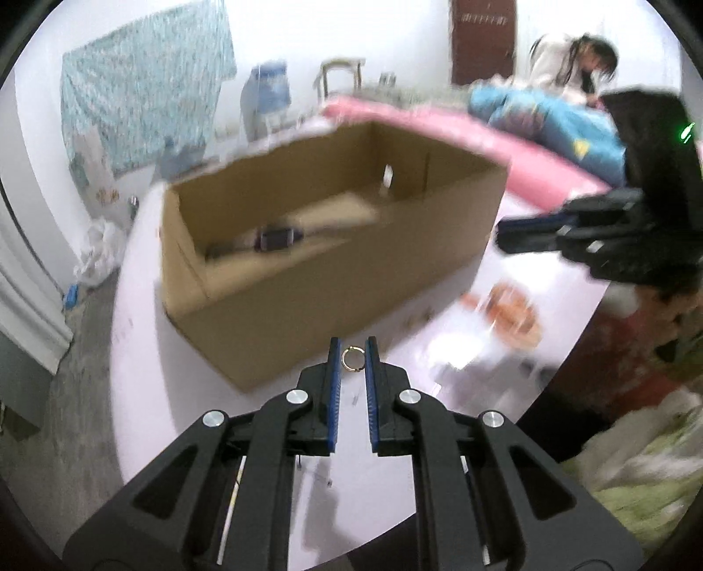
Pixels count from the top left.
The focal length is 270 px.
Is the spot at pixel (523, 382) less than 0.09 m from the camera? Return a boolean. false
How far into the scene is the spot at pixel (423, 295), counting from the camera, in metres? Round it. 0.26 m or so.
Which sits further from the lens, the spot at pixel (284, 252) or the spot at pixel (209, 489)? The spot at pixel (284, 252) is the more distant one.
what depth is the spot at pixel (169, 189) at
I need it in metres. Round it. Estimated at 0.23 m.
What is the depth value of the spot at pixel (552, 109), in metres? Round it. I'd say 0.44 m.
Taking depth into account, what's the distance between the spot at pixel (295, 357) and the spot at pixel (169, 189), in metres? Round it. Just about 0.23 m.
